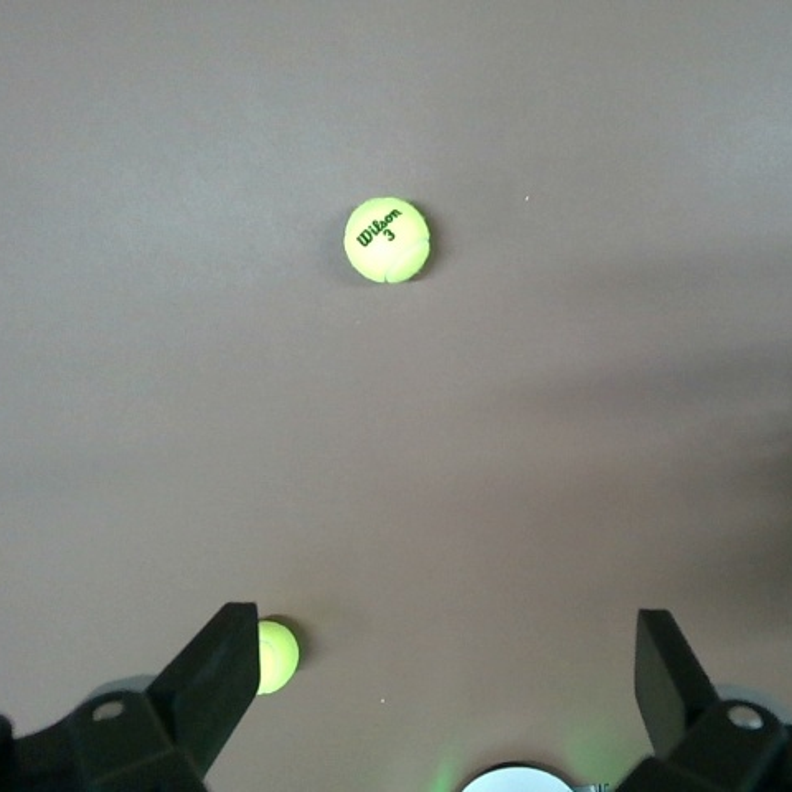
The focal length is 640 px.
- how much do we translate the arm in the plane perpendicular to the gripper's axis to target the tennis ball at (386, 231)
- Translate 2.7 inches to the left and 6.5 inches up.
- What advance is still needed to bring the fingertips level with the tennis ball at (386, 231)?
- About 13.7 inches.
